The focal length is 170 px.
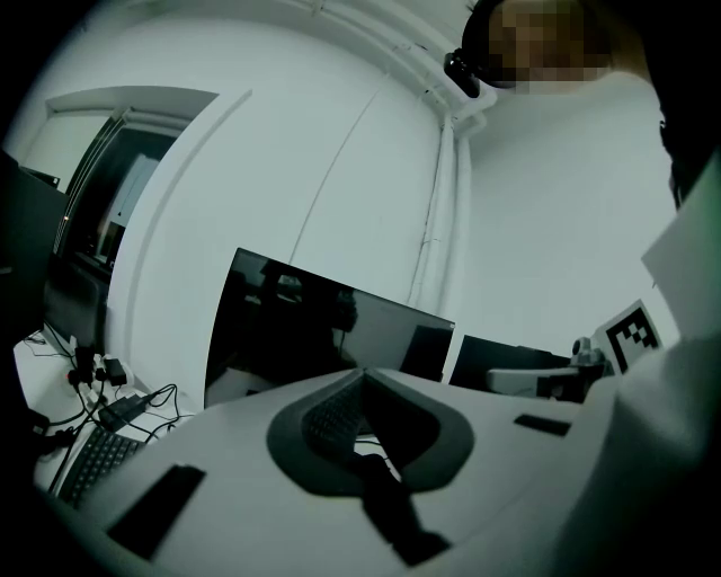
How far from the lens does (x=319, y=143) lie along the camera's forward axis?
53.3cm

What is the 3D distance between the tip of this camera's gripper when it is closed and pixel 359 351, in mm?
277

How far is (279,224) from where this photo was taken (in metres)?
0.493

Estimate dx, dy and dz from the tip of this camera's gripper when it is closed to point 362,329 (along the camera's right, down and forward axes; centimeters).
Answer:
(-0.7, 3.7, 26.3)

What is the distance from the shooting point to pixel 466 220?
0.855 metres

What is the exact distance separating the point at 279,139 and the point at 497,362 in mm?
1136

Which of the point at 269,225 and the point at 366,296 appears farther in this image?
the point at 269,225

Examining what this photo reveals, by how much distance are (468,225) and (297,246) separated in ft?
2.993

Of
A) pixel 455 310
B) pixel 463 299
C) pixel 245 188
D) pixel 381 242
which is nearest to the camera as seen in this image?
pixel 245 188

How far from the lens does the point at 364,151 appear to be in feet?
2.051

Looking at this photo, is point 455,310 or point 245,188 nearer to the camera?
point 245,188

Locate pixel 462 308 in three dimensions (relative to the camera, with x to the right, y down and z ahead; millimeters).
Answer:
(614, 115, 944)

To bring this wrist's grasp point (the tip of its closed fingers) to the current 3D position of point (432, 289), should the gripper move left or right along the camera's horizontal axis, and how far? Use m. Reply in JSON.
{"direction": "right", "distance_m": 0.283}

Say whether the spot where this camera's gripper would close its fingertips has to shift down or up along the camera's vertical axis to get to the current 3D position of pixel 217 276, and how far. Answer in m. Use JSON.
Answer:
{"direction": "up", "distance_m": 0.091}

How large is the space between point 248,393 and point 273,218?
48.8cm

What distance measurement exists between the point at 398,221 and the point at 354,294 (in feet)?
1.634

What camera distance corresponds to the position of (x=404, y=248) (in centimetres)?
72.6

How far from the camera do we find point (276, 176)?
1.558 ft

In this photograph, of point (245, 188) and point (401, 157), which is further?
point (401, 157)

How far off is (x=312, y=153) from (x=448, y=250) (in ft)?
2.653

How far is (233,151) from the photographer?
1.299 feet

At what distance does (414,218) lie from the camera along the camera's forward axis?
2.472 ft

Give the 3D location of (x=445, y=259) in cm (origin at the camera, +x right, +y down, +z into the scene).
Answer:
(45.5, -16.1, 86.0)

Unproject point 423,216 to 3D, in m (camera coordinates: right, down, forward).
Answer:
(0.306, -0.362, 0.782)

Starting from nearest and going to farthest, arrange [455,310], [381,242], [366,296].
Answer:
[366,296] < [381,242] < [455,310]

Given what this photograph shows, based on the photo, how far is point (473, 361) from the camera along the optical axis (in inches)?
21.93

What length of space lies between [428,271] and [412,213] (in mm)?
297
